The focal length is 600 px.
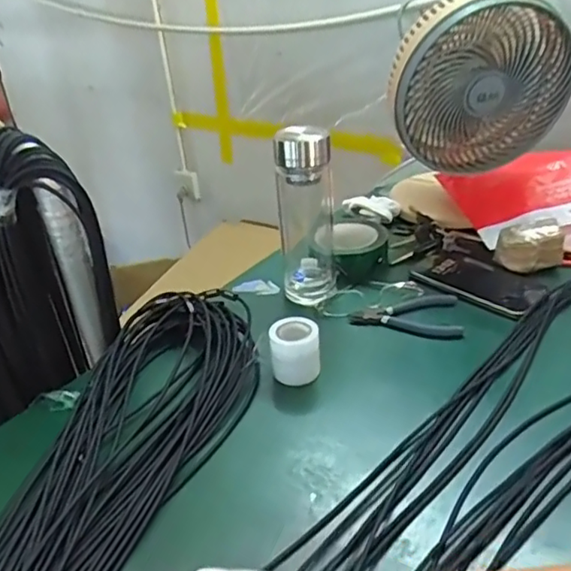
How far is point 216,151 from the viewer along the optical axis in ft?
5.644

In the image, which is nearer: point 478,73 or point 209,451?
point 209,451

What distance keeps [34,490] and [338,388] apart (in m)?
0.293

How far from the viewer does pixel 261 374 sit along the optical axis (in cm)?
62.0

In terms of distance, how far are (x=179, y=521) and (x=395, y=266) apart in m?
0.442

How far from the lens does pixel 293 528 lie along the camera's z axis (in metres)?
0.494

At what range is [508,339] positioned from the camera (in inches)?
25.15

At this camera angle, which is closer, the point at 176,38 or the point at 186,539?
the point at 186,539

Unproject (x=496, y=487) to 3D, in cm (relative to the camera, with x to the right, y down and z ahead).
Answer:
(17.1, 16.3, 48.6)

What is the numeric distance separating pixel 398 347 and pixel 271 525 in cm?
25.0

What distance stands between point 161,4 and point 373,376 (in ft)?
4.951

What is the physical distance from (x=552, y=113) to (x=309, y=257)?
384mm

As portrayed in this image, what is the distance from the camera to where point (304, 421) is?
0.577 meters

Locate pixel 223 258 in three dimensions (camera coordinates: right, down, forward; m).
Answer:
(-0.176, -0.076, 1.701)

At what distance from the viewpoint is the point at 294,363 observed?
0.604 meters

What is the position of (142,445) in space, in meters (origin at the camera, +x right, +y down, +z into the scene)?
(-0.132, 0.147, 0.552)

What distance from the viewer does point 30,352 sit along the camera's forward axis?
2.186 ft

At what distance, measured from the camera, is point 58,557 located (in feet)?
1.459

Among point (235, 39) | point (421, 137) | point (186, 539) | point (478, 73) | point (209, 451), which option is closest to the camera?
point (186, 539)

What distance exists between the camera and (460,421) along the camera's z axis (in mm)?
545

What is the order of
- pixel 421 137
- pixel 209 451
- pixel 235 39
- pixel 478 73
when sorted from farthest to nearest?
pixel 235 39
pixel 421 137
pixel 478 73
pixel 209 451

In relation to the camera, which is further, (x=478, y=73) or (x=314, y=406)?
(x=478, y=73)

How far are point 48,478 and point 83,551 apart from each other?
7.2 centimetres
